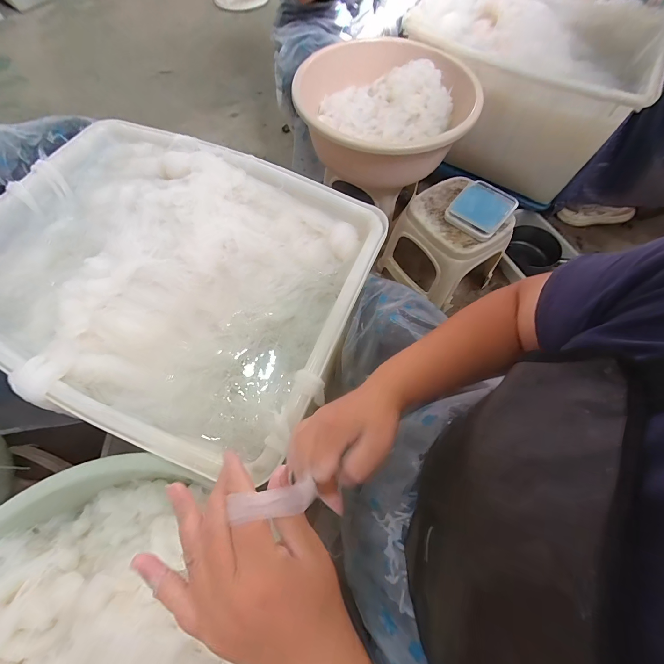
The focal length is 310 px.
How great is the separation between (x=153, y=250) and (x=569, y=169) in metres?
1.19

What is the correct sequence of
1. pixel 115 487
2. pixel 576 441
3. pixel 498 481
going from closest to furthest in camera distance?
pixel 576 441, pixel 498 481, pixel 115 487

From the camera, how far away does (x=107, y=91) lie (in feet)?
4.90

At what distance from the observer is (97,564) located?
377 millimetres

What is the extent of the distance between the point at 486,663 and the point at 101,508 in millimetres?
479

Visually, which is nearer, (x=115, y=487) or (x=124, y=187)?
(x=115, y=487)

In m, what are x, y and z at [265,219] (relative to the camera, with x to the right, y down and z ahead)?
(-0.124, -0.212, 0.591)

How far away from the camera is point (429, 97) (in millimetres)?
848

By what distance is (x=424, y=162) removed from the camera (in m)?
0.78

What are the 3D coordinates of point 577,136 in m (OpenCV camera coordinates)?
(0.673, -0.536, 0.861)

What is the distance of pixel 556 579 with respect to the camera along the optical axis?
0.502 feet

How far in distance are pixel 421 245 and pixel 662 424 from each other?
28.78 inches

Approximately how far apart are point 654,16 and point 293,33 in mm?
1184

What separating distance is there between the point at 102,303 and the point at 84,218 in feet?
0.74

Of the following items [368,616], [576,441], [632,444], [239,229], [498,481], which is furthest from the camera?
[239,229]

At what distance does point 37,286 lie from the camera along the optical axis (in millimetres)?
537

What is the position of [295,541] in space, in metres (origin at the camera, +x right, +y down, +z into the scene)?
(-0.025, 0.145, 0.217)

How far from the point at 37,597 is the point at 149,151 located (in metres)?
0.75

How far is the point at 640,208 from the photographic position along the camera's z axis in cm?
108.7

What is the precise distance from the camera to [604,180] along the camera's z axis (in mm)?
1013

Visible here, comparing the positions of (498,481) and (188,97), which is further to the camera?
(188,97)

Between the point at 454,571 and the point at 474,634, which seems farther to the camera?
the point at 454,571

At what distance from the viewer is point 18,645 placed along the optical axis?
32.6cm
